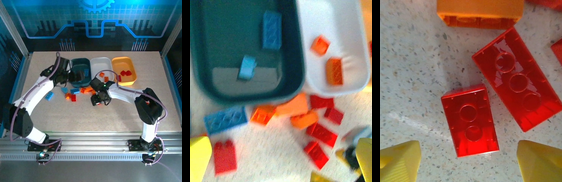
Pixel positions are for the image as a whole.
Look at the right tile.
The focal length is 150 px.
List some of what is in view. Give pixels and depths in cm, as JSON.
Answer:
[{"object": "longer red brick", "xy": [518, 78], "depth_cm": 9.8}, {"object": "small red lego", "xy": [470, 120], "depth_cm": 10.5}, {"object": "orange brick", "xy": [480, 13], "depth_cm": 8.2}]

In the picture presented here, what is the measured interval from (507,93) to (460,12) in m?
0.057

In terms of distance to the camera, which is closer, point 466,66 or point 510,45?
point 510,45

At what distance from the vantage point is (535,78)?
0.319 feet

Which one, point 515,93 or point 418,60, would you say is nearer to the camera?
point 515,93

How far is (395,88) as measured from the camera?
0.410 ft

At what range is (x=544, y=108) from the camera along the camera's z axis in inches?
3.92

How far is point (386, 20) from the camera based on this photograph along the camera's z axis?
0.114m

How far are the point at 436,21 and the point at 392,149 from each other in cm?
9.3

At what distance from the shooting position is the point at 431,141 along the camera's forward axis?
13.3 cm

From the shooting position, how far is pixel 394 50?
0.119 meters

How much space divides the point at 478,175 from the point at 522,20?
13.9 centimetres

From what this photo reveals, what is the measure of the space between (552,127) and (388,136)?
0.482ft

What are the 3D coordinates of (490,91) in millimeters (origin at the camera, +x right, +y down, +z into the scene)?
(16, 0, 123)

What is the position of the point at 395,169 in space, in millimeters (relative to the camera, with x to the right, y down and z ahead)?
(-32, 33, 61)

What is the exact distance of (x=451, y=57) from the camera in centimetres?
11.8

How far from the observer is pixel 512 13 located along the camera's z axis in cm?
8.2

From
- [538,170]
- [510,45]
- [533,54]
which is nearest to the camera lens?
[538,170]
